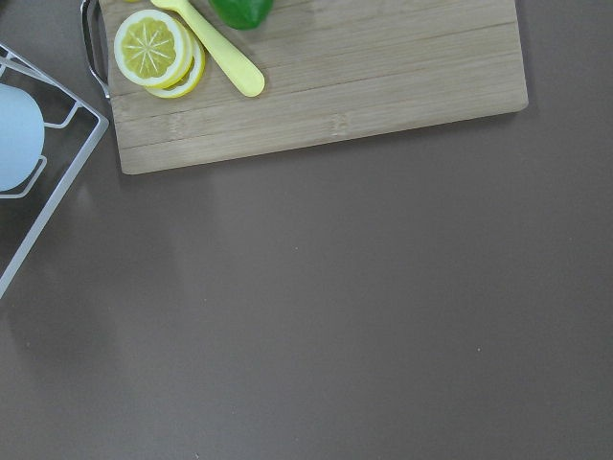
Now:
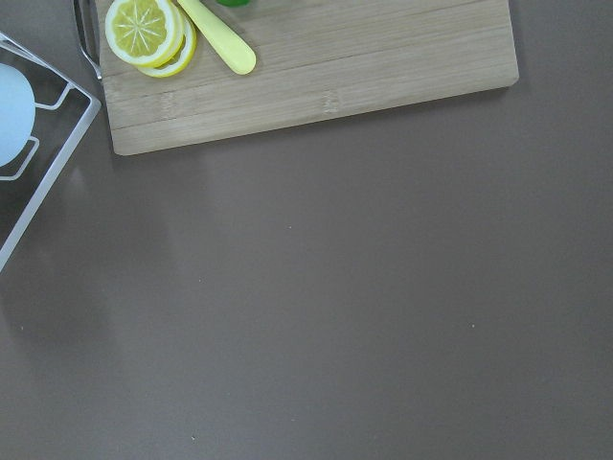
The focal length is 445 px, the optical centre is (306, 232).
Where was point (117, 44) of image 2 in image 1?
[126, 65]
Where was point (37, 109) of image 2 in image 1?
[46, 129]
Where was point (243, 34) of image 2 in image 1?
[252, 56]
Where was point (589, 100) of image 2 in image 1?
[598, 126]
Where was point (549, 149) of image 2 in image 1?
[557, 174]
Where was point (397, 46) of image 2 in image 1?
[407, 70]
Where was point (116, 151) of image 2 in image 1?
[123, 171]
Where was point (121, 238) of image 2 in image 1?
[127, 256]
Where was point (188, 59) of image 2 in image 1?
[196, 81]
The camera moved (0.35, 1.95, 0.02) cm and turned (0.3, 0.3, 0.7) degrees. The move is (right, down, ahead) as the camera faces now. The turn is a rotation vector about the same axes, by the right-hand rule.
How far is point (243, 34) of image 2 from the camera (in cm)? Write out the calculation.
In image 1: (252, 56)
Lens distortion: small
Without the rotation = (252, 56) rotated by (-0.3, -0.3, -0.7) degrees = (248, 59)
Shift in y = 59 − 34 = 25 px
Pixels from centre = 59 − 232 = -173 px
Depth = (focal length × move down − pixels from centre × move ahead) / shift = (445 × 1.95 − (-173) × 0.02) / 25 = (867.75 − (-3.46)) / 25 = 871.21 / 25 = 34.8 cm
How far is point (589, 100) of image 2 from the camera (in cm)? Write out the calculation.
In image 1: (598, 126)
Lens distortion: small
Without the rotation = (598, 126) rotated by (-0.3, -0.3, -0.7) degrees = (593, 125)
Shift in y = 125 − 100 = 25 px
Pixels from centre = 125 − 232 = -107 px
Depth = (focal length × move down − pixels from centre × move ahead) / shift = (445 × 1.95 − (-107) × 0.02) / 25 = (867.75 − (-2.14)) / 25 = 869.89 / 25 = 34.8 cm
